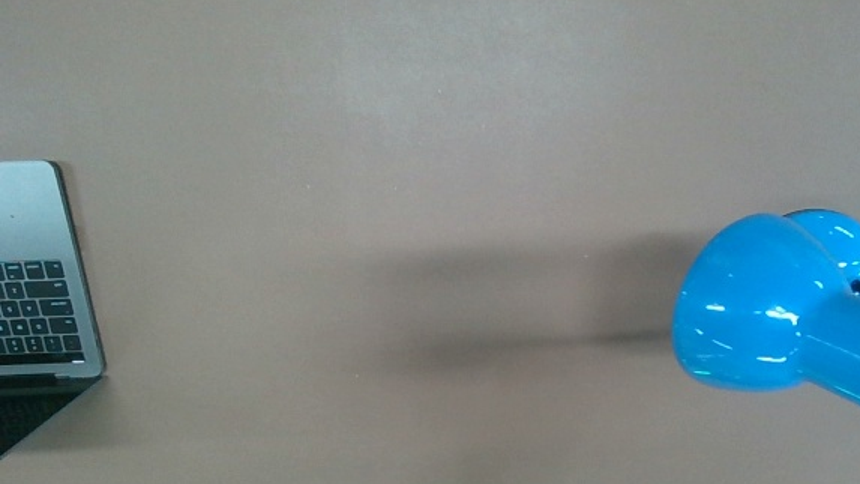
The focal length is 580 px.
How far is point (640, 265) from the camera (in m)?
0.56
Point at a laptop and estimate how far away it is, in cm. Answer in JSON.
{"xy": [51, 355], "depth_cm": 57.1}
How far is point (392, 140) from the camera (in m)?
0.52
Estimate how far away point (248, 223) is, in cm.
54.4
